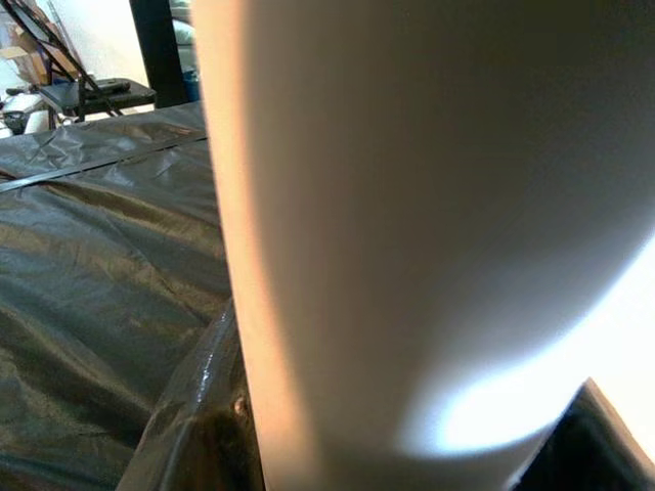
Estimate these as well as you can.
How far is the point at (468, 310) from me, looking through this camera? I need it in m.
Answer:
0.055 m
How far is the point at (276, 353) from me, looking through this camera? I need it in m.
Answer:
0.065 m
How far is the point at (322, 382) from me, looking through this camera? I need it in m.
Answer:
0.063 m
